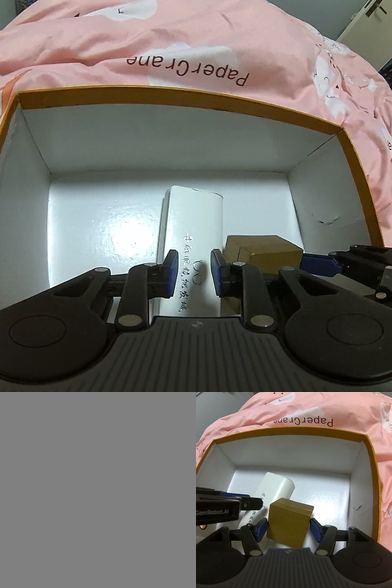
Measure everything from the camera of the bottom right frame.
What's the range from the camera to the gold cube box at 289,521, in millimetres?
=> Roughly 133 mm
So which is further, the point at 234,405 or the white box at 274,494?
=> The point at 234,405
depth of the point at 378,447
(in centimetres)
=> Roughly 19.4 cm
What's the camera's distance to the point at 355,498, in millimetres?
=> Roughly 162 mm
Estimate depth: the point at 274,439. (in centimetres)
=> Roughly 16.8 cm
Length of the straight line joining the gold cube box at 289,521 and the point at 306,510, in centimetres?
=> Roughly 2.4 cm
